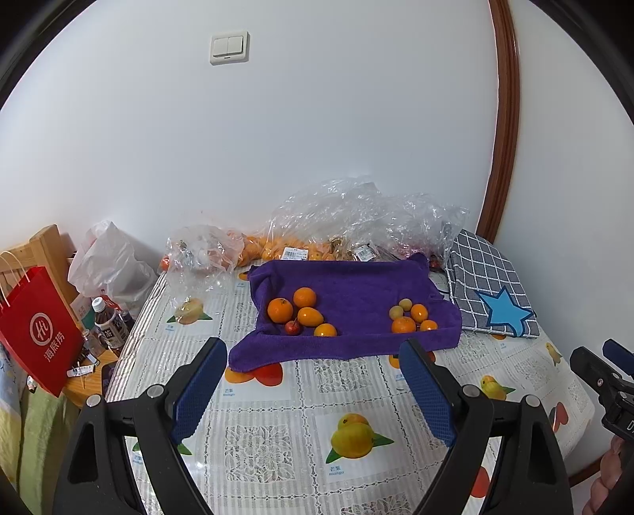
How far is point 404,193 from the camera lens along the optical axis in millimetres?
622

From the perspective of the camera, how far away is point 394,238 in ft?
1.860

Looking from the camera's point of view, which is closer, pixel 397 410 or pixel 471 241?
pixel 397 410

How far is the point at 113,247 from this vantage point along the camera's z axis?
1.388ft

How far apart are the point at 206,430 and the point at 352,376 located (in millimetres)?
215

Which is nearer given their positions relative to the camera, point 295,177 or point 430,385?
point 430,385

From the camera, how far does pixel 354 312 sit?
17.14 inches

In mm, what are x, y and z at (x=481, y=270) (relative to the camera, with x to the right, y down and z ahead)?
(421, -9, 506)

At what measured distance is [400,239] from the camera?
56.3 cm

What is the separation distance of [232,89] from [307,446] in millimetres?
686

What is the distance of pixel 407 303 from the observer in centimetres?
43.3

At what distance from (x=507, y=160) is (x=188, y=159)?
3.053 ft

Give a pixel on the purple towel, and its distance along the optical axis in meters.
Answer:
[357,301], 0.461 meters

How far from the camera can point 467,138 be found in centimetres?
53.8

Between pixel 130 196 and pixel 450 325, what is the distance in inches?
32.33

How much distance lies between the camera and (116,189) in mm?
489

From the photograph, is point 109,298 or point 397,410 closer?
point 397,410

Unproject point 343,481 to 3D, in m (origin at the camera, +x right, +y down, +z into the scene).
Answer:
(0.034, 0.234, 0.199)
